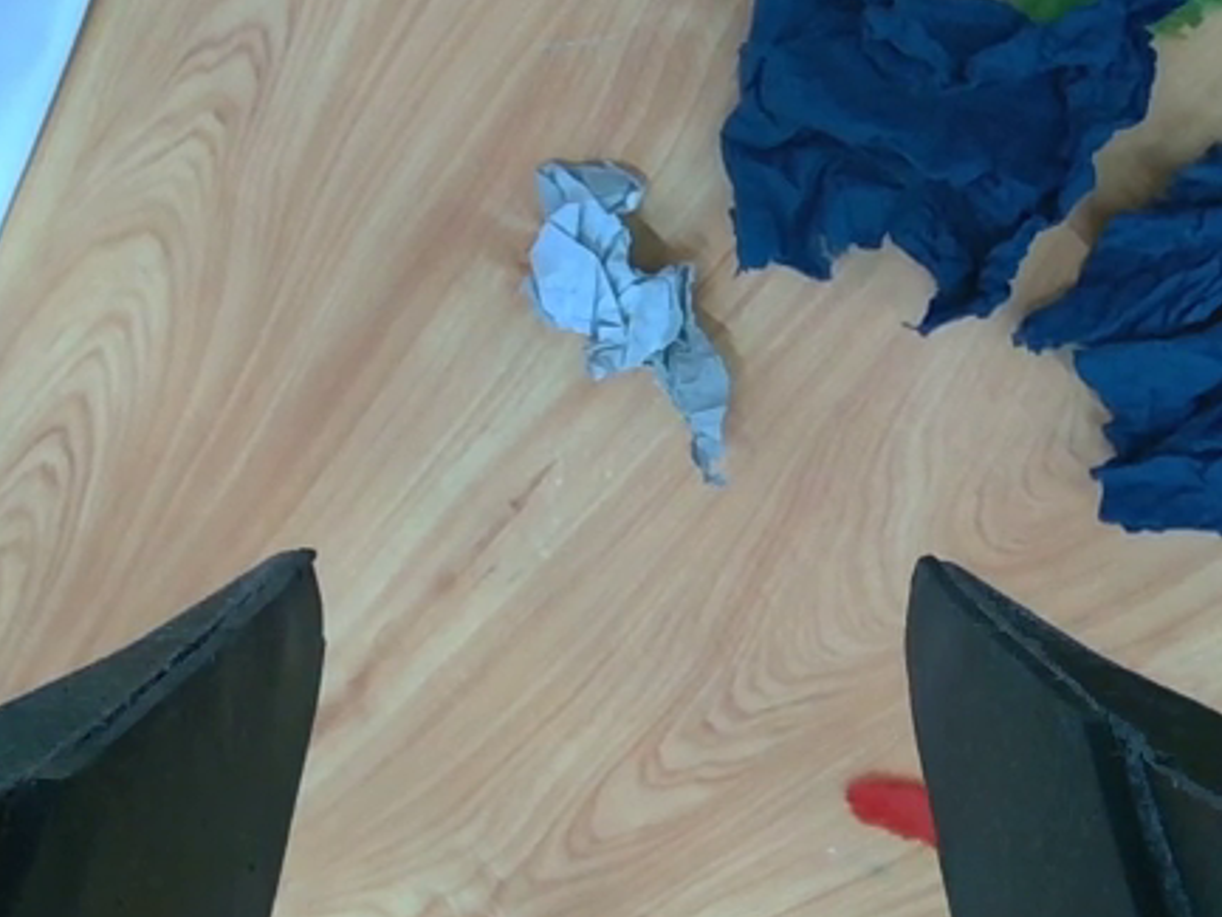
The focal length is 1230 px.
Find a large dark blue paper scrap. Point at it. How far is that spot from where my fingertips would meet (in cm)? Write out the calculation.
Where the fingertips would meet: at (611, 578), depth: about 14.9 cm
Large dark blue paper scrap: at (929, 111), depth: about 24.3 cm
Forward = object depth - fingertip depth = 24.3 - 14.9 = 9.4 cm
Right of the fingertips: about 6.2 cm
Down from the fingertips: about -8.2 cm
Straight-line distance = sqrt(forward^2 + right^2 + down^2) = sqrt(9.4^2 + 6.2^2 + (-8.2)^2) = 13.9 cm
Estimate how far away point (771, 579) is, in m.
0.31
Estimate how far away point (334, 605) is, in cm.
37.3
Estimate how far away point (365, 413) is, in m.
0.34
